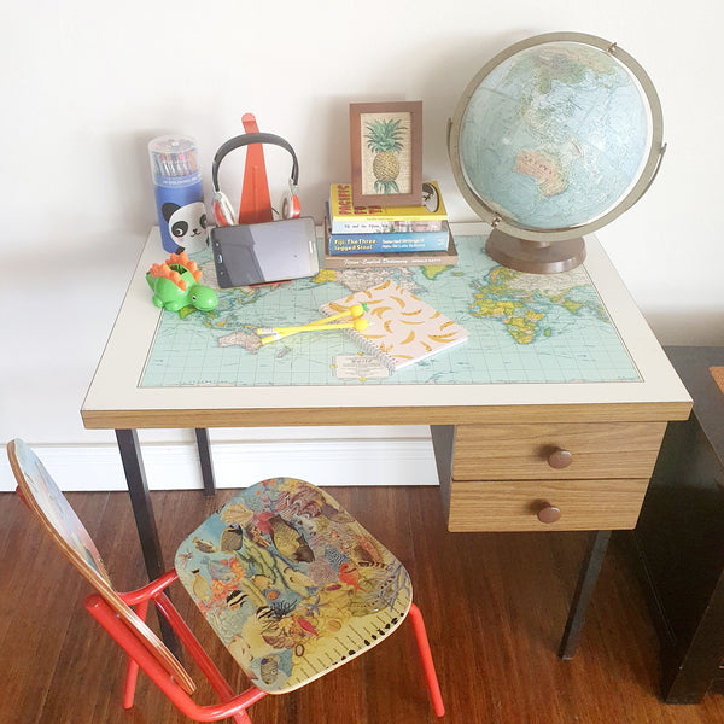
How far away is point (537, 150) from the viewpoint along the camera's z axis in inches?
49.1

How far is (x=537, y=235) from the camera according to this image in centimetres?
138

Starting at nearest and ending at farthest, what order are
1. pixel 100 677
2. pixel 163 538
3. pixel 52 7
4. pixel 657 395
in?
pixel 657 395 → pixel 52 7 → pixel 100 677 → pixel 163 538

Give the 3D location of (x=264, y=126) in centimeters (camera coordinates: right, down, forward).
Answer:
(-19, -46, 150)

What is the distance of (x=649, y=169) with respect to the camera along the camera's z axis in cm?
137

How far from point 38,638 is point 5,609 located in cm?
12

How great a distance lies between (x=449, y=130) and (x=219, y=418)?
693 mm

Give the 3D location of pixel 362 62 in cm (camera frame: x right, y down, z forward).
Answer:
(0, -56, 143)

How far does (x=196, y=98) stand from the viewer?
146 cm

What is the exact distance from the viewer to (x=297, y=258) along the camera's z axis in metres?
1.40

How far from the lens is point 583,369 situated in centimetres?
120

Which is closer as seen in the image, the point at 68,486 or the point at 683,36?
the point at 683,36

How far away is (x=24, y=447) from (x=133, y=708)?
0.80m

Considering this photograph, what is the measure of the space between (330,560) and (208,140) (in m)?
0.84

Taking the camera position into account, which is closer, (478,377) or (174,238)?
(478,377)

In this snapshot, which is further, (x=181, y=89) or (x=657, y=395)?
(x=181, y=89)

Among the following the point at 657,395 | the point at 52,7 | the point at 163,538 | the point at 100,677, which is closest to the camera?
the point at 657,395

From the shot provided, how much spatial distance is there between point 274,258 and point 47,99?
21.2 inches

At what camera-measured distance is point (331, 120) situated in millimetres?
1493

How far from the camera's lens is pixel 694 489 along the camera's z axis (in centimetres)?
147

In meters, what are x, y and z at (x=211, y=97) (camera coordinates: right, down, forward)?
(-0.28, -0.50, 1.46)

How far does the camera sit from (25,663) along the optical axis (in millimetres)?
1635

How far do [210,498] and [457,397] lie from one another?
107 centimetres
